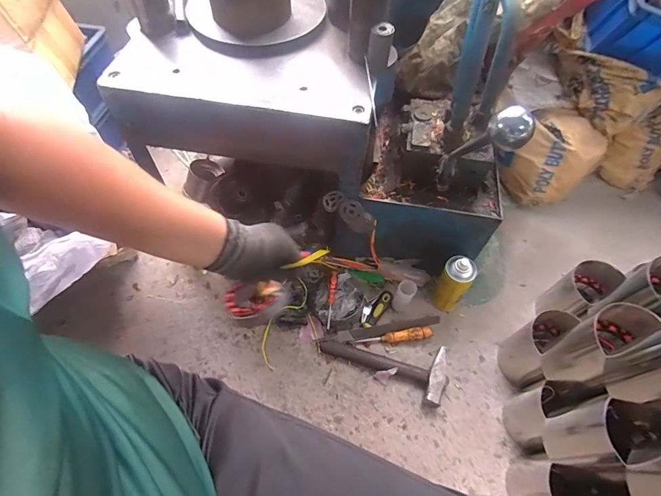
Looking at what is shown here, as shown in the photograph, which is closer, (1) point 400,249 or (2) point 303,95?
(2) point 303,95

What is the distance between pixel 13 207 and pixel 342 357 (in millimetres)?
635

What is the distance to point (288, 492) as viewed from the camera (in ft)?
1.066

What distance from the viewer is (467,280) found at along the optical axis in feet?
2.524

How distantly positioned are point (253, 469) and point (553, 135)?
1.011 m

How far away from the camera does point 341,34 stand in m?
0.718

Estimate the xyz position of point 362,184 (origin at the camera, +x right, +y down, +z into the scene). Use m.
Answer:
(0.062, -0.123, 0.729)

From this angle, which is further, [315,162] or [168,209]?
[315,162]

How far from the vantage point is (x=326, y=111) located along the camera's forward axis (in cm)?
60.8

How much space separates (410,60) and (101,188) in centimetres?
68.1

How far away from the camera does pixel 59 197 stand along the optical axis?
0.360 meters

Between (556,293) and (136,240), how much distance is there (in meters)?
0.853

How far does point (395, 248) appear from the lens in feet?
2.891

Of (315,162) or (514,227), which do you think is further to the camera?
(514,227)

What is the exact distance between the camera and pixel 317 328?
34.43 inches

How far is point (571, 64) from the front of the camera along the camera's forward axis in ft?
3.104

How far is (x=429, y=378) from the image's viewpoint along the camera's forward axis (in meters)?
0.790

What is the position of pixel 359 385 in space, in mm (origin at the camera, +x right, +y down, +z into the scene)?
(63, 296, 808)

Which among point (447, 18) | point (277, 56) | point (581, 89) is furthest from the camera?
point (581, 89)

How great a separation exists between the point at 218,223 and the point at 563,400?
0.656 m

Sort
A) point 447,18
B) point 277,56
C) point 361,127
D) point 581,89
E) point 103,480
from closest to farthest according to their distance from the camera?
1. point 103,480
2. point 361,127
3. point 277,56
4. point 447,18
5. point 581,89

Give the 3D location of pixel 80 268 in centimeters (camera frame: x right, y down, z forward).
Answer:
(-41.6, 3.4, 62.5)

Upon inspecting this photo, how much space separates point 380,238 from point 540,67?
653 mm
